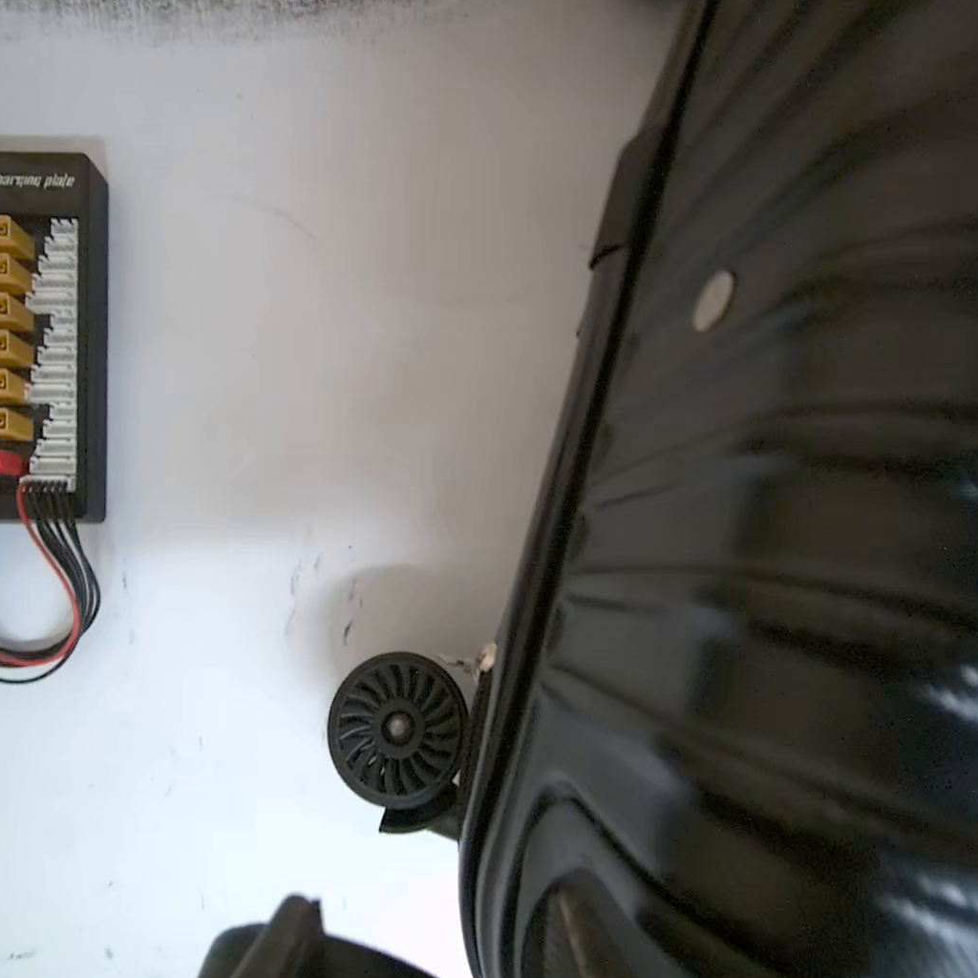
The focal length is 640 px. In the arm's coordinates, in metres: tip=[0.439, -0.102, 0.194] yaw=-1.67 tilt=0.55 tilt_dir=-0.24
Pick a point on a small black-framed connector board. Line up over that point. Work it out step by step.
Small black-framed connector board: at (10, 208)
Going straight down, the gripper lands at: (408, 752)
Error right in the image ≈ -0.155 m
Error up in the image ≈ 0.195 m
Image right, in the arm's axes = (cos(yaw), sin(yaw)) = (cos(-1.67), sin(-1.67)) = (-0.099, -0.995)
Image up, in the arm's axes = (-sin(yaw), cos(yaw)) = (0.995, -0.099)
Move = error right × image right + error up × image up = -0.155 × (-0.099, -0.995) + 0.195 × (0.995, -0.099) = (0.209, 0.135) m
Target = tip + move = (0.439, -0.102) + (0.209, 0.135) = (0.648, 0.033) m
Length of the move = √(0.209² + 0.135²) = 0.249 m
Lined up before the move (within 0.02 m)? 0.249 ≥ 0.02, so no
